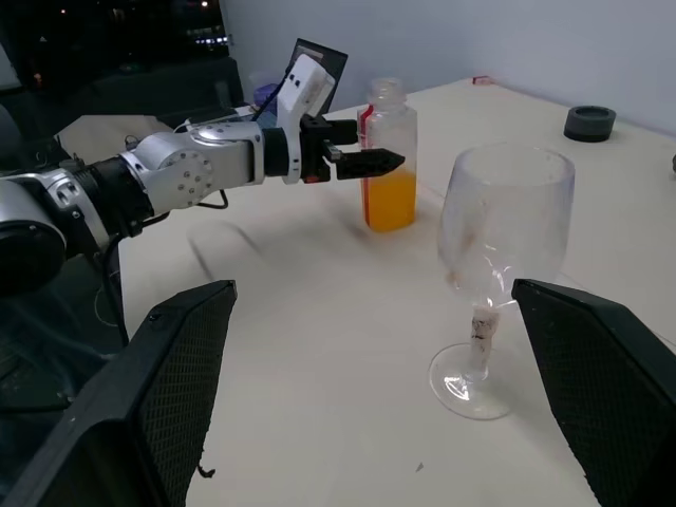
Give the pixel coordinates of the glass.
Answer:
(505, 226)

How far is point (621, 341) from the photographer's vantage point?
2.67 inches

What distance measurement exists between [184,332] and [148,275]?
0.405 meters

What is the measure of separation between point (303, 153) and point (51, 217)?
216 millimetres

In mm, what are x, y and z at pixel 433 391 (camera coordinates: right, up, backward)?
(72, -101, -302)

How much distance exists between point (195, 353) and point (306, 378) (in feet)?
0.842

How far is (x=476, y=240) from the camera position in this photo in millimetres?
216

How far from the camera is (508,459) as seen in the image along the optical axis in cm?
25.9

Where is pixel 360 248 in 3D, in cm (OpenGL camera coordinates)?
(2.9, 0.4, -44.5)

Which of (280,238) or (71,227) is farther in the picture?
(280,238)

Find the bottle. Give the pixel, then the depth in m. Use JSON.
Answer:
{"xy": [393, 199], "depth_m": 0.446}

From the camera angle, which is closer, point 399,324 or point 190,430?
point 190,430

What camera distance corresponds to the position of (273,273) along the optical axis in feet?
1.392

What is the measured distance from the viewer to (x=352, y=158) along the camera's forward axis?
408mm

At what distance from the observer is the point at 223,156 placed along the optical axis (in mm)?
368

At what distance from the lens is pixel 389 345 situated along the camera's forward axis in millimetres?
338

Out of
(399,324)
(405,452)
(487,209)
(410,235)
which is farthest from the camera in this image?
(410,235)

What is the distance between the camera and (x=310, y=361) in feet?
1.090

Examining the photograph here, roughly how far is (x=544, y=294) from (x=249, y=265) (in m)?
0.372
